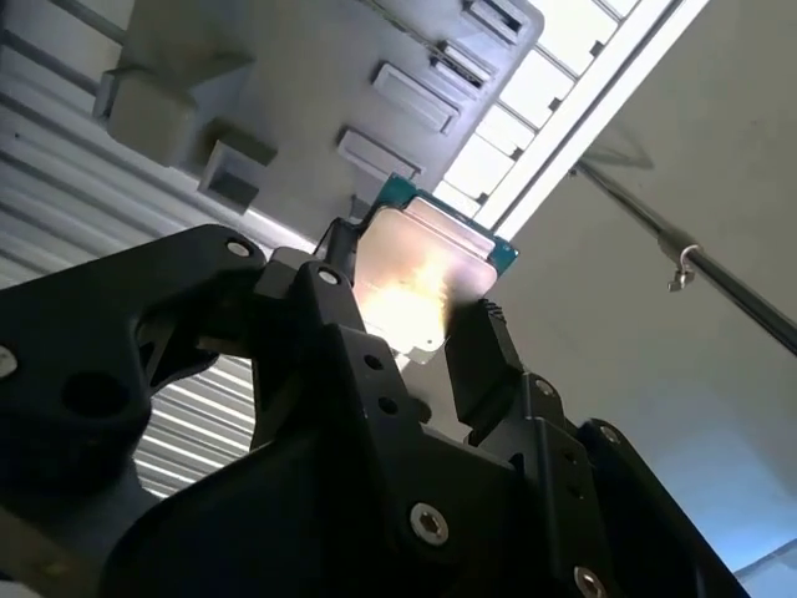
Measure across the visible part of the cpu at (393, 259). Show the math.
True size ~ 3.7 cm
Opposite edges: (355, 234), (458, 301)
Size in pixels = sqrt((458 - 355)**2 + (301 - 234)**2) = 123 px
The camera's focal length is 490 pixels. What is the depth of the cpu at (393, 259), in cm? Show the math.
Distance from the camera = focal length * true size / size in pixels = 490 * 3.7 / 123 = 14.7 cm
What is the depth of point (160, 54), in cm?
30.7
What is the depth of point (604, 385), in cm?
155.4
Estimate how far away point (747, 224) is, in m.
1.264
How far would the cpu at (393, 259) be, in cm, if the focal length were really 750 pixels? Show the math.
Distance from the camera = focal length * true size / size in pixels = 750 * 3.7 / 123 = 22.6 cm
